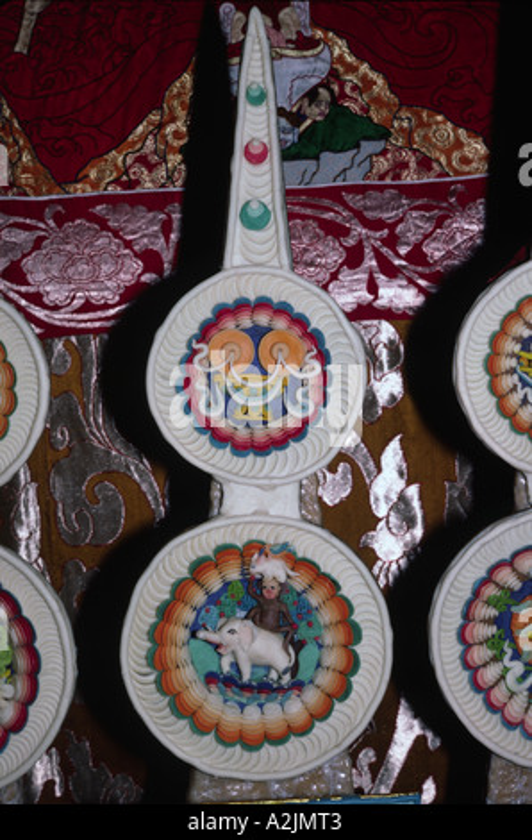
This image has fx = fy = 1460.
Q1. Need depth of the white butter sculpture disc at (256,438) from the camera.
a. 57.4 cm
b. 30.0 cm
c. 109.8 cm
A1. c

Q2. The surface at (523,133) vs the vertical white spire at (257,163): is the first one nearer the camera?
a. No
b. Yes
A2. a

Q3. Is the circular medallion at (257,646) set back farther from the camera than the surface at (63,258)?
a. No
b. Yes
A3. a

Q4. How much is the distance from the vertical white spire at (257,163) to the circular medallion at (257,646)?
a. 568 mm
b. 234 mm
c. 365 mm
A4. c

